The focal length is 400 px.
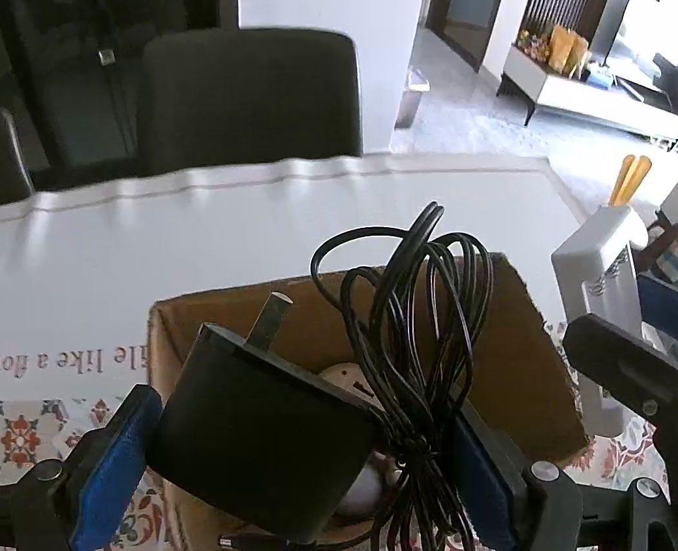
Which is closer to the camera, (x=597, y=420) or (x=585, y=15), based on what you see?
(x=597, y=420)

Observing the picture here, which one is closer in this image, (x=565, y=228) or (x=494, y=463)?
(x=494, y=463)

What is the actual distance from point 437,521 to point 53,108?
1.653 metres

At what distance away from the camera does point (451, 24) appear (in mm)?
2942

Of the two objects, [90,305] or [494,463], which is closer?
[494,463]

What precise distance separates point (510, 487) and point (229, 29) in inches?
27.42

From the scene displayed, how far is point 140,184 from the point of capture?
1.543ft

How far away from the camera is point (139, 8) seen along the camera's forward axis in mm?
969

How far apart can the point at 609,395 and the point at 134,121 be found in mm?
1607

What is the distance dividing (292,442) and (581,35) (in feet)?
10.071

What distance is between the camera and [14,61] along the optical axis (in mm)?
913

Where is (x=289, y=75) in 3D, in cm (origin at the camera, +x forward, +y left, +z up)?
(59.9, 7.5, 32.9)

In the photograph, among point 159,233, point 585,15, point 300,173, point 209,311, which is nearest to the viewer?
point 209,311

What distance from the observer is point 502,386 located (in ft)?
0.923

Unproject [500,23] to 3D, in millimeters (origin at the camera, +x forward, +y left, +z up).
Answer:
(2120, -1108, 1645)

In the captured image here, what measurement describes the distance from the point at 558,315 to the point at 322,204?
1.060ft

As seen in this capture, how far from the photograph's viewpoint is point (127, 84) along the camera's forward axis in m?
1.176

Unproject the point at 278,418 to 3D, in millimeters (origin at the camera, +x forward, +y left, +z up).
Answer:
(91, 14, -34)

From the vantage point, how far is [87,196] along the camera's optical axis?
450 mm

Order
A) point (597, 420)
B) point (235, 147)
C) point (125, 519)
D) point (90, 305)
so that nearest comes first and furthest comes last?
1. point (597, 420)
2. point (125, 519)
3. point (90, 305)
4. point (235, 147)

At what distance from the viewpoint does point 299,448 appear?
91 millimetres

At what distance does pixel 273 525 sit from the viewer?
8.8cm

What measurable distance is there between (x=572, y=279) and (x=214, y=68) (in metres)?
0.627
